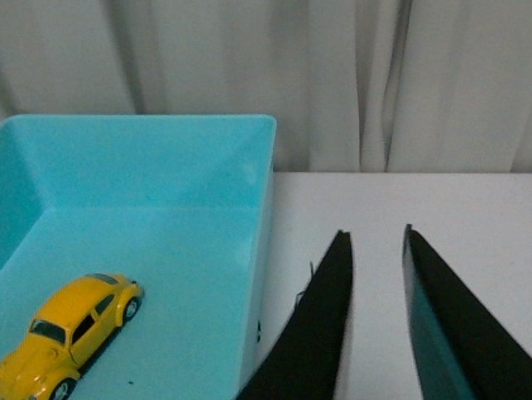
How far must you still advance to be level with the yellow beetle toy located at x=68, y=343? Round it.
13 centimetres
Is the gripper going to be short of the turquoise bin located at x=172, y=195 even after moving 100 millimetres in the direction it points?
Yes
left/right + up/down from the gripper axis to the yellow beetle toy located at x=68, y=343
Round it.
Left: 17 centimetres, down: 21 centimetres
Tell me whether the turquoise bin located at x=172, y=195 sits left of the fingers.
Yes
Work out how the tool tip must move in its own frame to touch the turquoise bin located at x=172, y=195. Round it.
Left: 15 centimetres, down: 23 centimetres, forward: 31 centimetres
